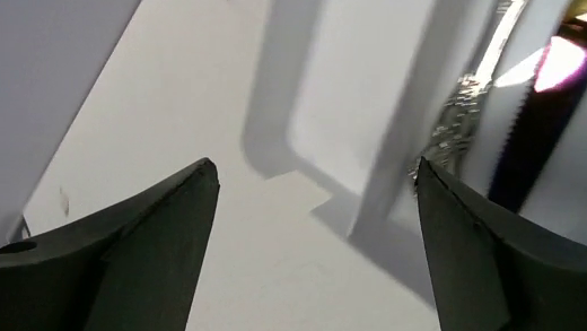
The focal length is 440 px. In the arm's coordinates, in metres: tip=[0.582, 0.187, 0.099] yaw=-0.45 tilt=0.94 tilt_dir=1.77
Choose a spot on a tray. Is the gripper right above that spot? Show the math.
Tray: at (358, 48)
Going straight down, the gripper lands at: (427, 133)
Offset right in the picture ≈ -0.043 m
Offset up in the picture ≈ 0.039 m
Picture right, in the arm's axes = (cos(yaw), sin(yaw)) = (cos(-0.45), sin(-0.45)) = (0.900, -0.435)
Picture up, in the arm's axes = (-sin(yaw), cos(yaw)) = (0.435, 0.900)
Move = offset right × picture right + offset up × picture up = -0.043 × (0.900, -0.435) + 0.039 × (0.435, 0.900) = (-0.022, 0.054) m
Target = tip + move = (0.582, 0.187) + (-0.022, 0.054) = (0.560, 0.241) m
Length of the move = √((-0.022)² + 0.054²) = 0.058 m
Lined up (within 0.02 m)? 0.058 ≥ 0.02, so no
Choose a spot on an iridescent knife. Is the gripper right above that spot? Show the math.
Iridescent knife: at (539, 150)
Going straight down, the gripper lands at: (427, 133)
Offset right in the picture ≈ 0.049 m
Offset up in the picture ≈ 0.000 m
Picture right, in the arm's axes = (cos(yaw), sin(yaw)) = (cos(-0.45), sin(-0.45)) = (0.900, -0.435)
Picture up, in the arm's axes = (-sin(yaw), cos(yaw)) = (0.435, 0.900)
Move = offset right × picture right + offset up × picture up = 0.049 × (0.900, -0.435) + 0.000 × (0.435, 0.900) = (0.044, -0.021) m
Target = tip + move = (0.582, 0.187) + (0.044, -0.021) = (0.626, 0.166) m
Length of the move = √(0.044² + (-0.021)²) = 0.049 m
Lined up (within 0.02 m)? 0.049 ≥ 0.02, so no
